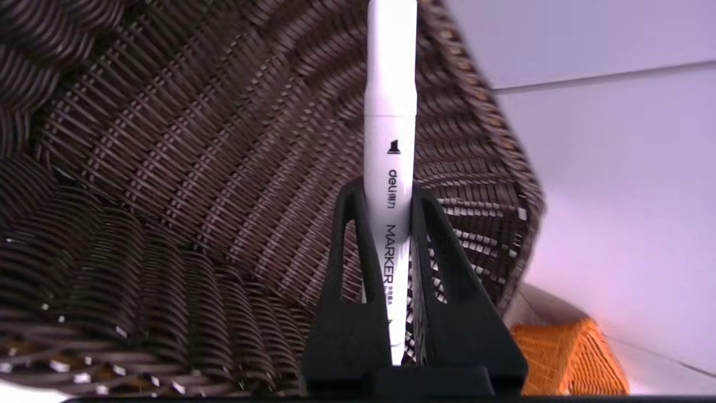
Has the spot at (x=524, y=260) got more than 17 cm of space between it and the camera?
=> Yes
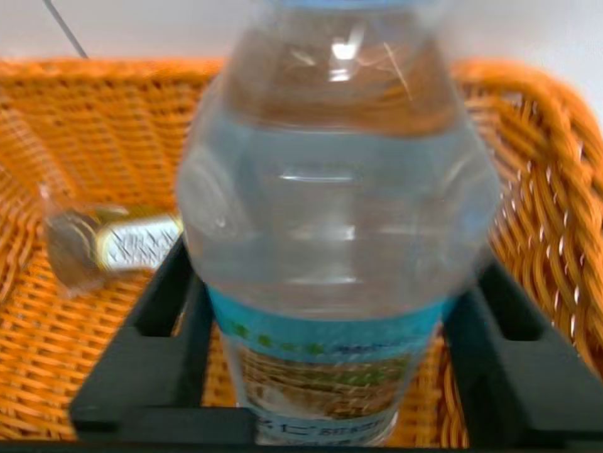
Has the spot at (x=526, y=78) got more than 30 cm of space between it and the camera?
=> No
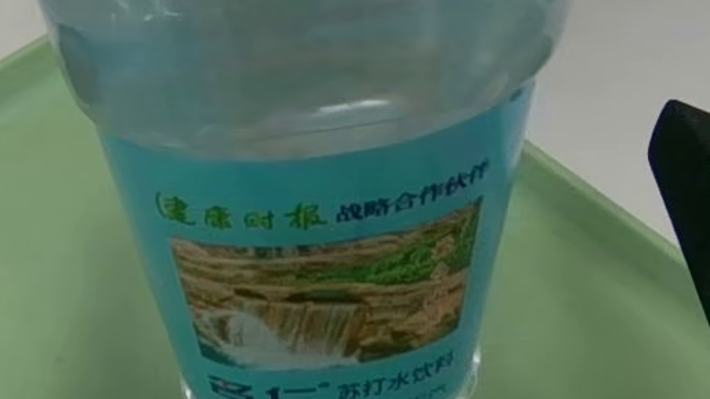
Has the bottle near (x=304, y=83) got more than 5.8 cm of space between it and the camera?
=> Yes
